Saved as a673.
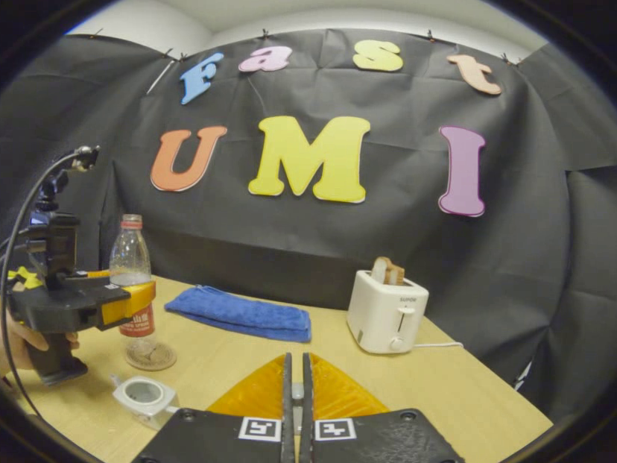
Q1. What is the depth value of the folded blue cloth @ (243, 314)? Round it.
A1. Estimated at 52 cm.

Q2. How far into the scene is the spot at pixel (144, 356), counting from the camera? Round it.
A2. Somewhere near 27 cm.

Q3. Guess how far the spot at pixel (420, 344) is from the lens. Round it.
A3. I'd say 45 cm.

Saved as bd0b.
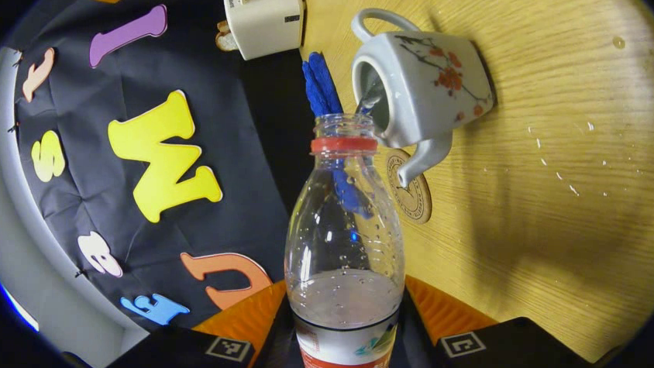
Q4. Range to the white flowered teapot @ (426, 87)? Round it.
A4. Close to 9 cm.

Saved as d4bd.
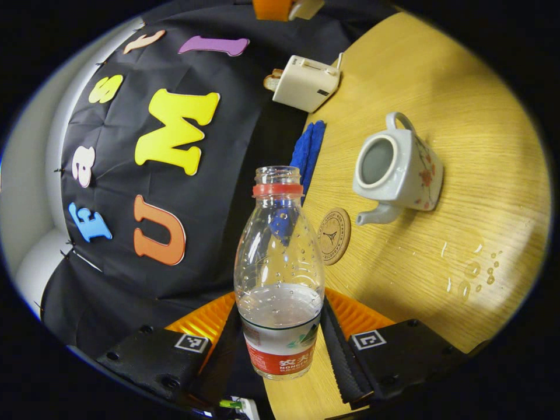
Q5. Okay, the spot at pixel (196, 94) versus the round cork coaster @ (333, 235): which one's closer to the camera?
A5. The round cork coaster @ (333, 235) is closer.

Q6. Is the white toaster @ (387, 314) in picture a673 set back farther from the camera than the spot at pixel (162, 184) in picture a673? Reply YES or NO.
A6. NO

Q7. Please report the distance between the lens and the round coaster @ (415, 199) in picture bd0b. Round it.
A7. Maybe 25 cm.

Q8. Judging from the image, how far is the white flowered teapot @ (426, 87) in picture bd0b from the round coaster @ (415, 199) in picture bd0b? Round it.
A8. Best guess: 18 cm.

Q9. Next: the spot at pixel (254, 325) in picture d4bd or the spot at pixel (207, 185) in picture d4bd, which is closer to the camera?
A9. The spot at pixel (254, 325) in picture d4bd is closer to the camera.

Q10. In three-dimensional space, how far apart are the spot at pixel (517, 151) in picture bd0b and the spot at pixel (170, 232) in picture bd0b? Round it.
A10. It's about 78 cm.

